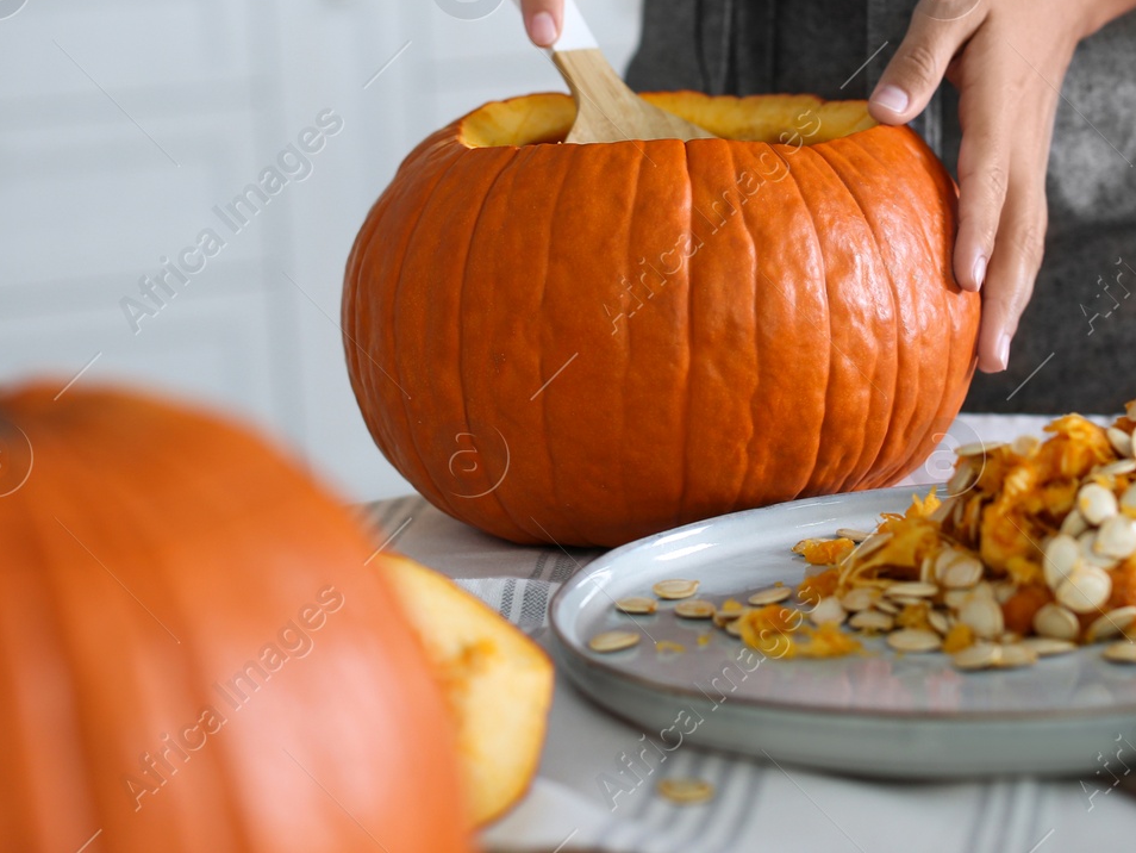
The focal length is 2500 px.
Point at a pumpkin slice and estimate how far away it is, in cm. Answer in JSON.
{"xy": [479, 684], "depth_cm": 67.6}
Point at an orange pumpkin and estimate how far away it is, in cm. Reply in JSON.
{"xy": [659, 316], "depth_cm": 87.1}
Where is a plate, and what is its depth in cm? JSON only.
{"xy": [938, 693], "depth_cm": 70.4}
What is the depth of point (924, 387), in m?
0.919
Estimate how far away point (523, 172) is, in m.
0.894
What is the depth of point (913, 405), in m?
0.919
